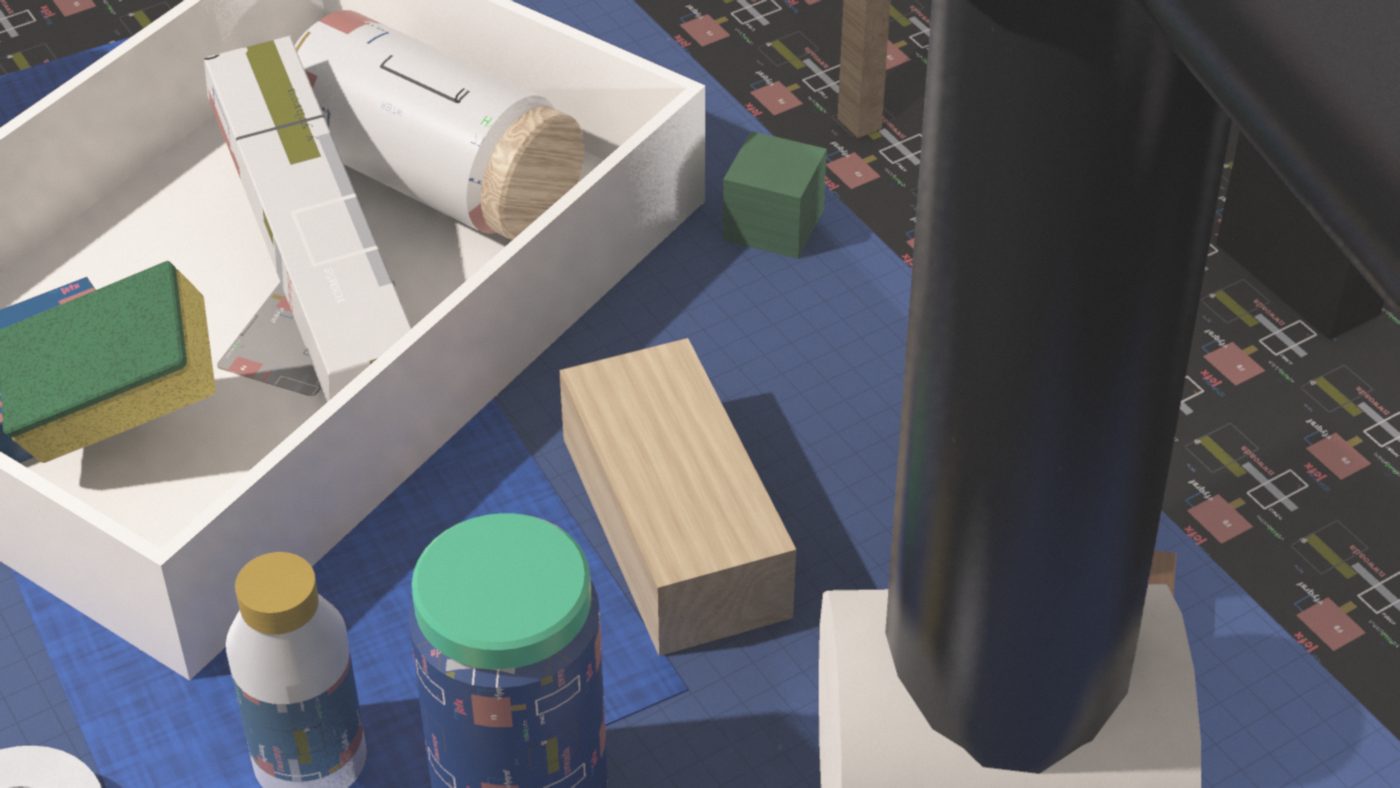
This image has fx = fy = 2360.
Find the distance between the box at x=306, y=210 and the camera. (Unit: millimetres) Format: JSON
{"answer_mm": 1116}

i need the depth for the sponge at x=105, y=362
(Unit: millimetres) Format: JSON
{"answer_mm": 1032}

Find which of the surface at x=1019, y=616 and the cube at x=774, y=194 lies farther from the camera. Format: JSON
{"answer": "cube at x=774, y=194"}

What's the as-the-crow-flies distance from the box at x=306, y=210 to the jar at x=439, y=125 (millimetres)? Format: JSON
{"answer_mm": 83}

What's the distance from my viewpoint to the jar at x=439, y=125 (millimetres)? Format: JSON
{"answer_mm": 1154}

The surface at x=1096, y=573 is how far from the camera (millimetres)? Format: JSON
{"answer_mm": 674}

